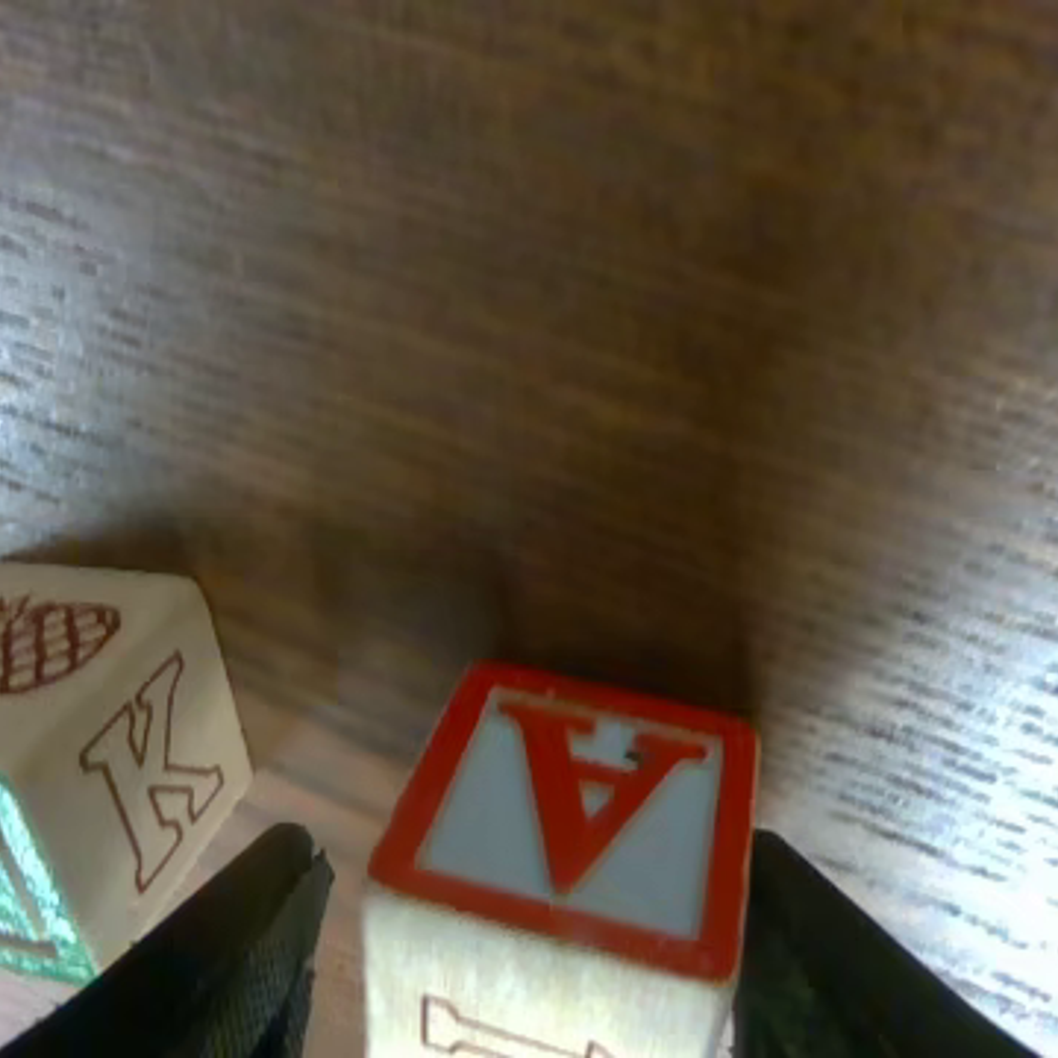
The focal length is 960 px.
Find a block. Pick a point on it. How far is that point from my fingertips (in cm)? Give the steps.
Where the fingertips would meet: at (515, 875), depth ≈ 9.5 cm
Block: at (556, 900), depth ≈ 7.3 cm
Forward = object depth - fingertip depth = 7.3 - 9.5 = -2.2 cm
Right of the fingertips ≈ 0.3 cm
Down from the fingertips ≈ -0.6 cm
Straight-line distance = √(forward² + right² + down²) = √((-2.2)² + 0.3² + (-0.6)²) = 2.3 cm
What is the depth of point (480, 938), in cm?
7.2
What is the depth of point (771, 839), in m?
0.088
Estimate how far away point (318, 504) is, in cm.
9.5
